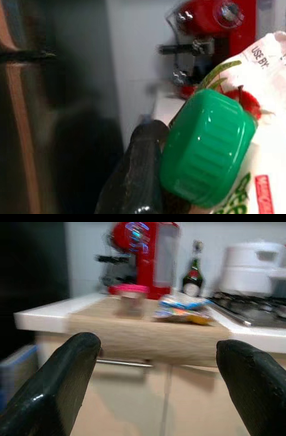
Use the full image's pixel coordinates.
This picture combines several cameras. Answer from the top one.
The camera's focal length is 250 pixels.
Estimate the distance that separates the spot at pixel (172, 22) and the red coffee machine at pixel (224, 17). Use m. About 0.190 m, straight-line.
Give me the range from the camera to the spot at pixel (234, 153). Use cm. About 6.0 cm from the camera.
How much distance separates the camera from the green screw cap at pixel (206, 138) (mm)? 60 mm, roughly.
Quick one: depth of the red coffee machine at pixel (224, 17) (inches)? Maybe 23.6 in.
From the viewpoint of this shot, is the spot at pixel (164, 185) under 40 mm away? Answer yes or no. no
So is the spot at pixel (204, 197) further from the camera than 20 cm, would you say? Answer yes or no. no
